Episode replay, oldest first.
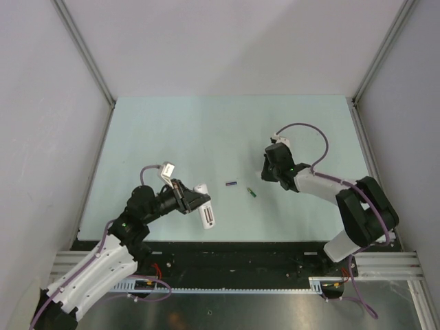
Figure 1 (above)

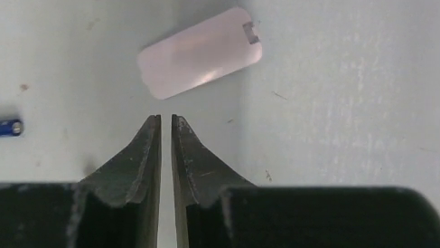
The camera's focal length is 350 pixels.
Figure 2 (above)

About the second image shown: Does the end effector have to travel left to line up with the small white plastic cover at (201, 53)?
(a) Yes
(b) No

b

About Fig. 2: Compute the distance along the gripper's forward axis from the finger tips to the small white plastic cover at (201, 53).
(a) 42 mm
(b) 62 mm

a

